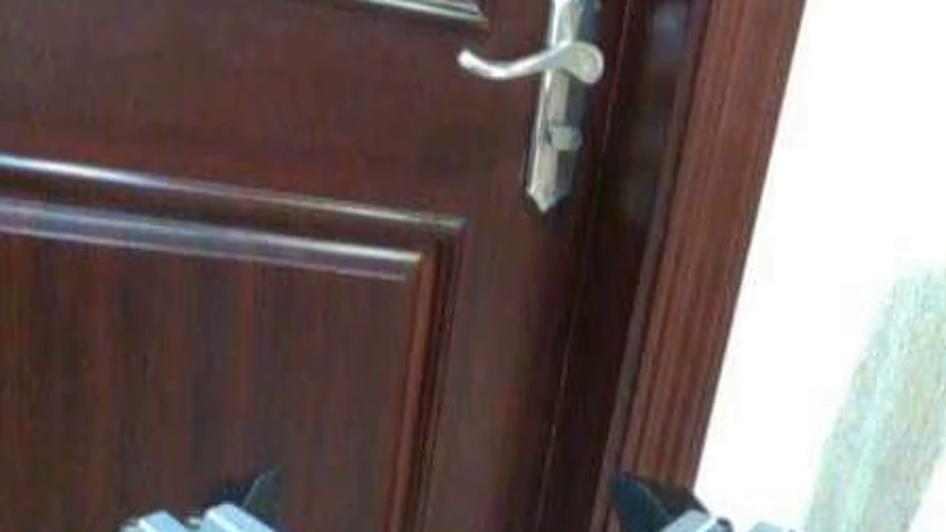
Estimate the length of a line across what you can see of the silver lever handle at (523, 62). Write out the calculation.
Physical span ≈ 11.8 cm
Edge pixels: (459, 62), (602, 62)
Span in pixels = 602 - 459 = 143 px
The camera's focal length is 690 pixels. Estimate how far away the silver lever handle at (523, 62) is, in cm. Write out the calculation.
Distance = focal length × physical span / span in pixels = 690 × 11.8 / 143 = 56.9 cm
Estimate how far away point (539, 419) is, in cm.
67.6
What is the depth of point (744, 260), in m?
0.536
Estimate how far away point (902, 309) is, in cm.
61.6
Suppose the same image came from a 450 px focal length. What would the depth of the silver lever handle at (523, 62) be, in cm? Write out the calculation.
Distance = focal length × physical span / span in pixels = 450 × 11.8 / 143 = 37.1 cm
